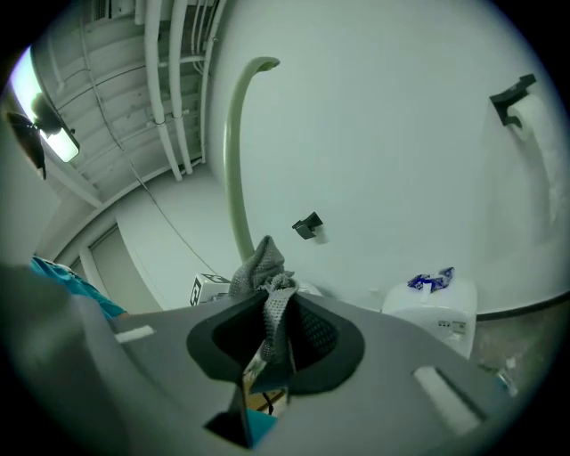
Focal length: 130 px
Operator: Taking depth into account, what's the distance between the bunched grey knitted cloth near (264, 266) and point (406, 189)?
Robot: roughly 60.3 centimeters
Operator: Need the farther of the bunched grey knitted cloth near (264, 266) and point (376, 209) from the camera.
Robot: point (376, 209)
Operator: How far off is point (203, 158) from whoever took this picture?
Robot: roughly 160.3 centimeters
